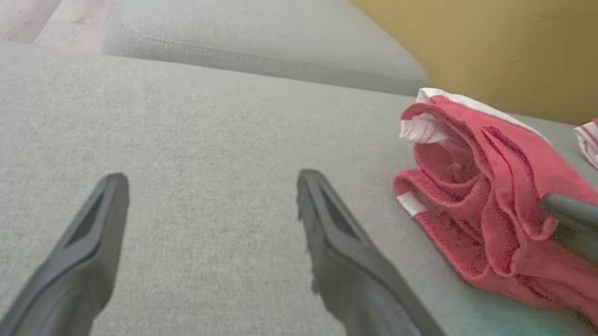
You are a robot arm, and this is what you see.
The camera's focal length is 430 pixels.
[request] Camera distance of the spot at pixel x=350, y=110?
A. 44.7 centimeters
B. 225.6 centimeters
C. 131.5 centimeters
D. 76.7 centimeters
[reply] A.
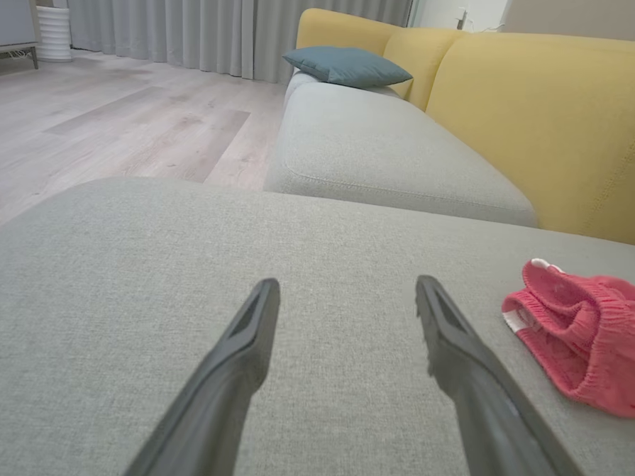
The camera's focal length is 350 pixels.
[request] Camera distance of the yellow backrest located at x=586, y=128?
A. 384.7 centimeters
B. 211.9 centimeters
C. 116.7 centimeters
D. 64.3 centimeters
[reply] D.
